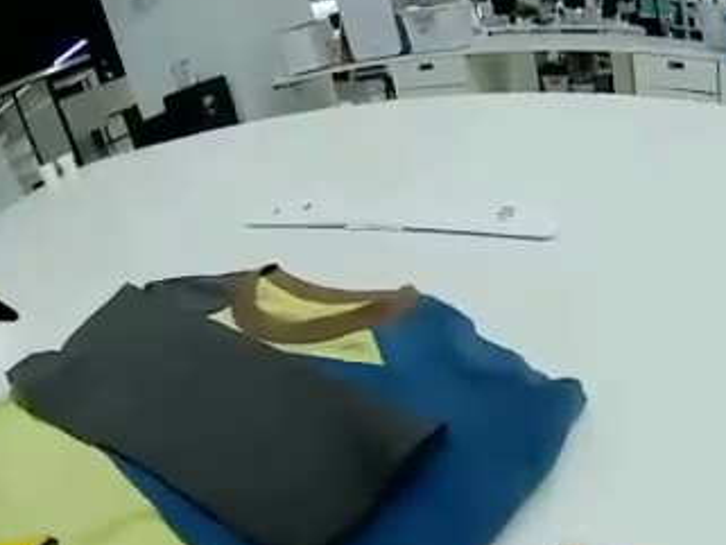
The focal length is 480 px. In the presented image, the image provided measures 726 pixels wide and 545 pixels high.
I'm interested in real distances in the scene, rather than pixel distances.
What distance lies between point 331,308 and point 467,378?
10.9 centimetres

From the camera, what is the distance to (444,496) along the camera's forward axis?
0.163 metres

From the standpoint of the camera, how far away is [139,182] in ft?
2.988

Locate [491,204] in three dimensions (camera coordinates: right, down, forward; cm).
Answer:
(11.3, -6.0, 40.3)

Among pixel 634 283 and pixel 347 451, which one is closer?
pixel 347 451

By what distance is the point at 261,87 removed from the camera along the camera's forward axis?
2.797 metres

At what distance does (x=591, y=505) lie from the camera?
0.150m

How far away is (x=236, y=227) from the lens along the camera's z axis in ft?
1.608

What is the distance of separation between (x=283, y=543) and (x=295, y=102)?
9.646 feet

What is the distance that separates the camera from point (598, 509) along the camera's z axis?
14.8cm

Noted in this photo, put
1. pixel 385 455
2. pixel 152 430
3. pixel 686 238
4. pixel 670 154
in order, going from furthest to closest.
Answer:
pixel 670 154 > pixel 686 238 > pixel 152 430 > pixel 385 455

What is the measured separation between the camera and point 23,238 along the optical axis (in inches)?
31.72

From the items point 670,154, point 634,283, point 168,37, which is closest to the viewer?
point 634,283

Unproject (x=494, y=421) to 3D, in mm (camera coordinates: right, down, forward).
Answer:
(57, 62, 191)

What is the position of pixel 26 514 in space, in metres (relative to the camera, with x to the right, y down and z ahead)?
(-0.174, 0.125, 0.180)

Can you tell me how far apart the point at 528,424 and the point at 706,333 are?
0.421 feet

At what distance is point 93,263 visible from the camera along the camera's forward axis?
51.0cm

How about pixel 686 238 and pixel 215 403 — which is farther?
pixel 686 238

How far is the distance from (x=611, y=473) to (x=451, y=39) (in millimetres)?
2363

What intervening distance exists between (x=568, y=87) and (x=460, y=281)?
465.6 cm

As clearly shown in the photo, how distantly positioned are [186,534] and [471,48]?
235.2 centimetres

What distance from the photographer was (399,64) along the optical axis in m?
2.202
